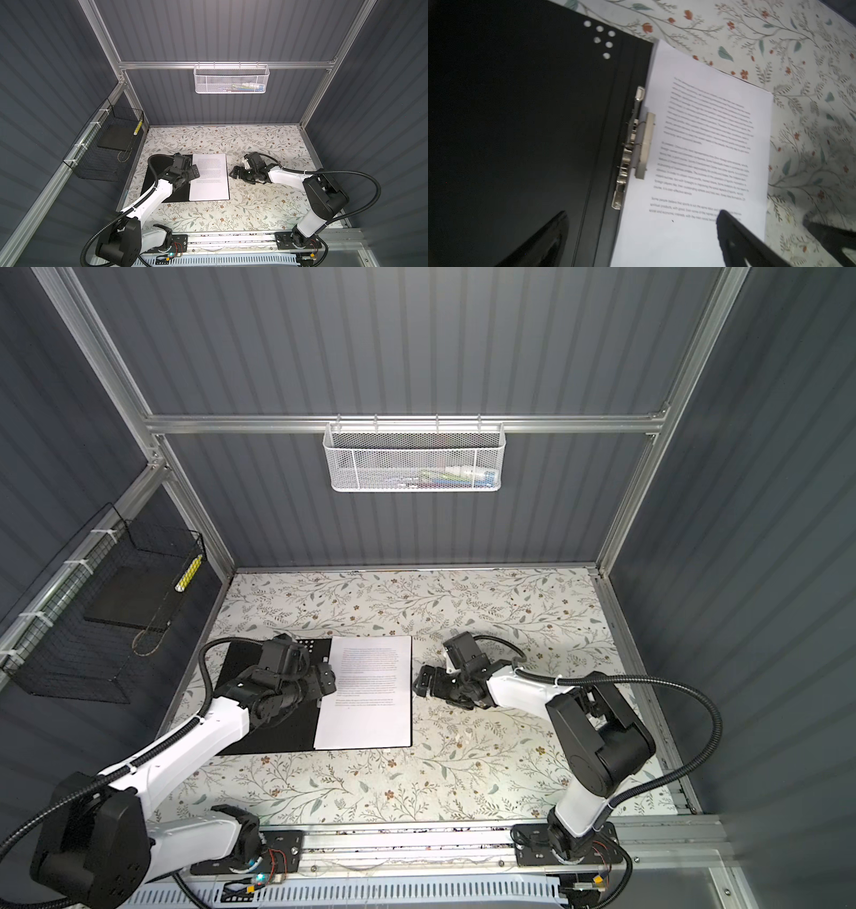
Query: Is the metal clip at <646, 145> beyond where the jaws end up after a 3.6 centimetres advance along their pointing direction?
Result: Yes.
